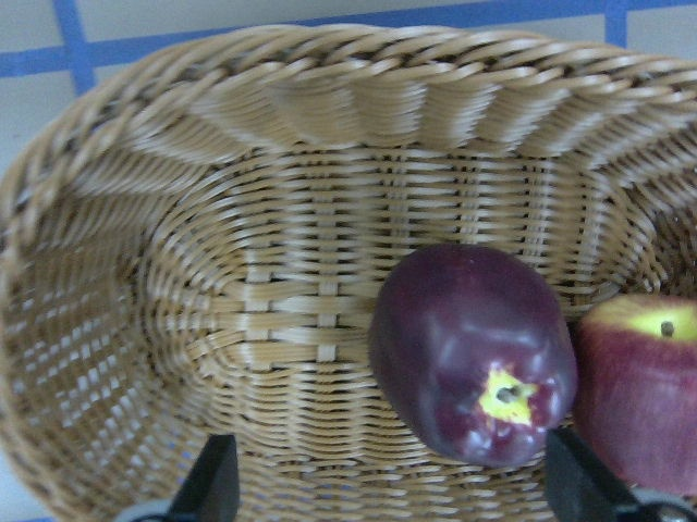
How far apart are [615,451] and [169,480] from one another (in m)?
0.20

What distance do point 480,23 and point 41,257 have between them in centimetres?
19.9

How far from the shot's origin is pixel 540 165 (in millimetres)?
230

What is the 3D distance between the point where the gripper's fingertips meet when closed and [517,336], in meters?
0.06

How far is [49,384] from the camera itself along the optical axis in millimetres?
200

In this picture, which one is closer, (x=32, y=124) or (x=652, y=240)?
(x=32, y=124)

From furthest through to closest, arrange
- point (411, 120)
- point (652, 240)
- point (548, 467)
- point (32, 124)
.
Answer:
point (652, 240), point (32, 124), point (411, 120), point (548, 467)

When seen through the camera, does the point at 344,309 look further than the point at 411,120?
Yes

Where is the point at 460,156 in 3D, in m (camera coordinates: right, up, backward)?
(0.049, 0.047, -0.228)

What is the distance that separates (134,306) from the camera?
0.24 m

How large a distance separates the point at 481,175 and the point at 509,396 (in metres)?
0.10

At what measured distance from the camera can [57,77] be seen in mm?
217

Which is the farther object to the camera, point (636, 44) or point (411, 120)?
point (636, 44)

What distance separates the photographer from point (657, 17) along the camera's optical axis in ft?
0.73

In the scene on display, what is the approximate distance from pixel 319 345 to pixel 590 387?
12.2cm

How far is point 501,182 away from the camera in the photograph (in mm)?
232

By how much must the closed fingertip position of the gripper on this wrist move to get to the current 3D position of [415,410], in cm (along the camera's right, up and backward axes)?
(1.2, 0.3, -2.4)

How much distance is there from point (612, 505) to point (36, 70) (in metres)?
0.26

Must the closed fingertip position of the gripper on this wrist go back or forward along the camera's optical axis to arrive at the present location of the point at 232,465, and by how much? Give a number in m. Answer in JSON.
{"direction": "back", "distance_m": 0.021}

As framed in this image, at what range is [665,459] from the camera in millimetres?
197

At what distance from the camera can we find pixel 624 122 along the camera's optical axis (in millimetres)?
191

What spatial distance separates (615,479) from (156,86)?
16.4cm

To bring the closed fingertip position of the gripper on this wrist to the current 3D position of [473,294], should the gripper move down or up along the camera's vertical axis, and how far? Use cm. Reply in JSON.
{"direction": "up", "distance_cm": 4.6}

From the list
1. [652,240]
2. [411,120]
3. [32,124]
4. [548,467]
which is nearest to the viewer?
[548,467]

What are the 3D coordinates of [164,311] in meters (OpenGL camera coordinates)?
(-0.088, -0.024, -0.239)

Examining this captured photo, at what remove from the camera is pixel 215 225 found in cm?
22.8

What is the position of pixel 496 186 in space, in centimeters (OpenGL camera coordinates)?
(6.6, 3.4, -23.1)
